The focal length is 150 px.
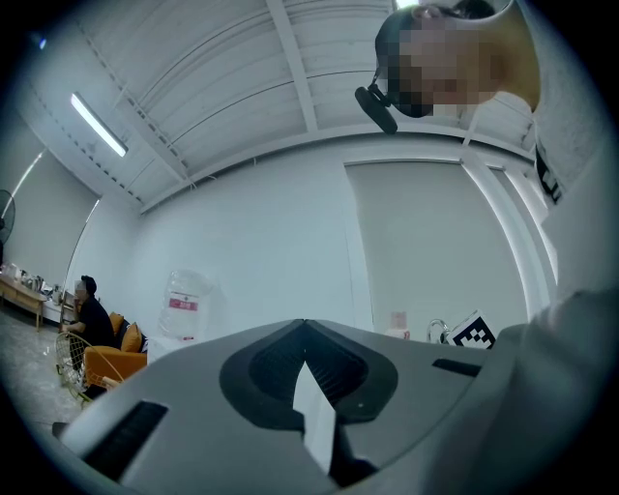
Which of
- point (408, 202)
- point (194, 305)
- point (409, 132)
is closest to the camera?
point (194, 305)

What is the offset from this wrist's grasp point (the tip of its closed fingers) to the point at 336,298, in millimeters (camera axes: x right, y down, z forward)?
(144, 227, 643)

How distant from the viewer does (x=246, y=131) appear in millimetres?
1337

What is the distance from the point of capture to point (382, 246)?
0.996 metres

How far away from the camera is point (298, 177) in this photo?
1275 mm

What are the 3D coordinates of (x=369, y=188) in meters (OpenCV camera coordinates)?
(0.580, -0.549, 1.249)

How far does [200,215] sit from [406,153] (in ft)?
7.832

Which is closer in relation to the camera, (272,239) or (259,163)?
(272,239)

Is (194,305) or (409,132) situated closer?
(194,305)

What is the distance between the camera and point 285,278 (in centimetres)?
86.7

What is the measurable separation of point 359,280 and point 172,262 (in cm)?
176.3

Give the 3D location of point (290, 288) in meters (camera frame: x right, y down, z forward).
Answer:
(-0.102, 0.248, 0.833)

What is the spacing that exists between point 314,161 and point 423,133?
143.6 cm

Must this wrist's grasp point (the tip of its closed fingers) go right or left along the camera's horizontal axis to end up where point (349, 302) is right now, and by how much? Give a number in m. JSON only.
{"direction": "right", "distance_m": 0.212}

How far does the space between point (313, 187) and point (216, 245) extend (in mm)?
973

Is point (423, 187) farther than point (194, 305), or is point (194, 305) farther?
point (423, 187)

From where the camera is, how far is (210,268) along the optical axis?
104.1 cm

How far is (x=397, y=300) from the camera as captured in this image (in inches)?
32.19

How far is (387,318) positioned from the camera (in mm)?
786

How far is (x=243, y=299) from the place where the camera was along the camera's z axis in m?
0.867

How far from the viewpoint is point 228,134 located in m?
1.344

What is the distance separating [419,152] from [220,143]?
2.339 metres

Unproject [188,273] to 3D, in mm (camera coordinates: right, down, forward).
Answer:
(-835, 186, 839)

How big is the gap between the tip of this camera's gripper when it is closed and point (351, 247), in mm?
794

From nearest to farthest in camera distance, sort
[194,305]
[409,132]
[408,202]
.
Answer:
[194,305] < [408,202] < [409,132]

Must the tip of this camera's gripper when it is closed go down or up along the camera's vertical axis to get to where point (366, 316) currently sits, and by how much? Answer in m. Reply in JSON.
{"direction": "down", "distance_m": 0.307}

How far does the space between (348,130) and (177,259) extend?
218.9cm
